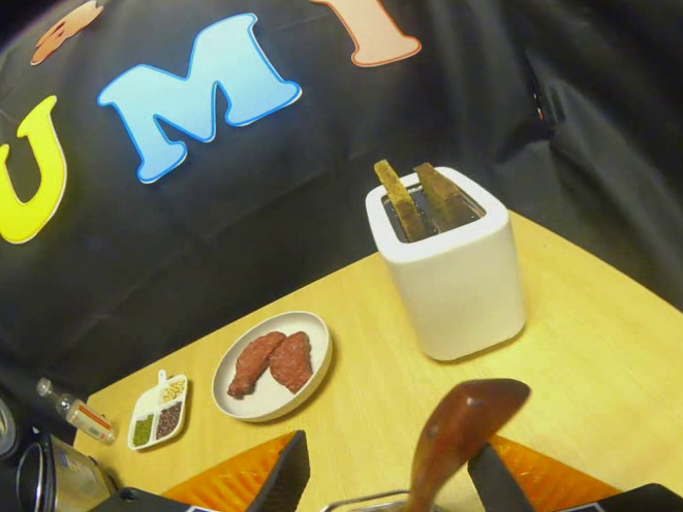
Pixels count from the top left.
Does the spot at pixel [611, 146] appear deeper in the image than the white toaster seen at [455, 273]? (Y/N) Y
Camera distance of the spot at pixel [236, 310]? approximately 0.692 m
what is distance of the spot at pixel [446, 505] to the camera approximately 0.187 m
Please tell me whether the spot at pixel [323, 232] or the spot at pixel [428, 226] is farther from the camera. the spot at pixel [323, 232]
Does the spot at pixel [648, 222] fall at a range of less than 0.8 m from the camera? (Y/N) Y
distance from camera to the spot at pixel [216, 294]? approximately 0.672 m
